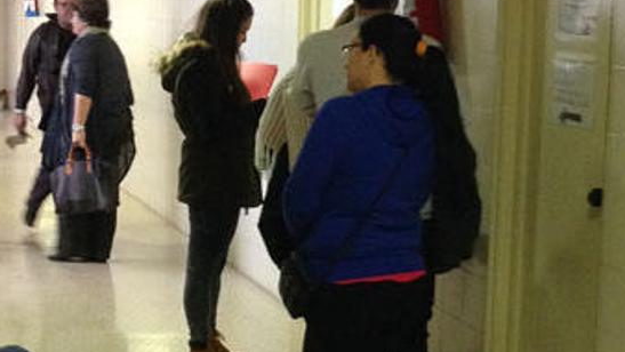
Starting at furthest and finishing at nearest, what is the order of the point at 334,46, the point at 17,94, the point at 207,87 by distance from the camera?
the point at 17,94 > the point at 207,87 > the point at 334,46

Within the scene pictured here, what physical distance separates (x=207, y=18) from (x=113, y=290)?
210cm

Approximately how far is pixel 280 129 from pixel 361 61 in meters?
0.76

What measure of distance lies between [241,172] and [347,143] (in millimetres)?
1579

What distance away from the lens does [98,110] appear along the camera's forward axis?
605 centimetres

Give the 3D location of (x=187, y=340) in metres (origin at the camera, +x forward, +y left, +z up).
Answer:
(4.91, 0.52, -0.69)

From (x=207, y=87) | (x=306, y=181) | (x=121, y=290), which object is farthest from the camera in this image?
(x=121, y=290)

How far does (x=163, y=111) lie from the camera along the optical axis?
7.73 metres

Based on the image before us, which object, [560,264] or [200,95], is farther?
[200,95]

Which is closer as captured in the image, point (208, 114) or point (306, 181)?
point (306, 181)

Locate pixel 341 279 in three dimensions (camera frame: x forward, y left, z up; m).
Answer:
(2.81, -0.07, -0.25)

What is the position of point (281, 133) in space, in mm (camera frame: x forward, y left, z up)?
(3586, 95, 132)

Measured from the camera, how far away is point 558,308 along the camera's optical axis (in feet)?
11.5

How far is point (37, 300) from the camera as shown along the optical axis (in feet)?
18.3

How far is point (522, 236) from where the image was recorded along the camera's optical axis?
3.64 metres

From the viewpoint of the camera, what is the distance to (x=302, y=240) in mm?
2888

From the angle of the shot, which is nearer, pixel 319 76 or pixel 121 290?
pixel 319 76

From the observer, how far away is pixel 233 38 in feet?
13.6

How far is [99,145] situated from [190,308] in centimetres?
196

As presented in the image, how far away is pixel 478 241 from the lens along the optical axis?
3759 mm

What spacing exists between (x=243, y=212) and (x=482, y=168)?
8.50ft

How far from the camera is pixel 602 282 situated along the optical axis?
10.8 ft

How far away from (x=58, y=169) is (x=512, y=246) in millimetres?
3204
